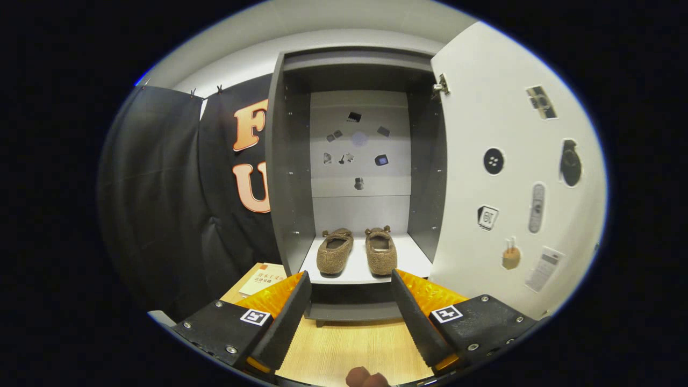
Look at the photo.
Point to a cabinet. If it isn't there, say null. (289,161)
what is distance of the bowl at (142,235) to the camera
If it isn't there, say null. null
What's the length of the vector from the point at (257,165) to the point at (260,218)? roughly 31.8 cm
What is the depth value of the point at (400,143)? That's 55.4 cm.
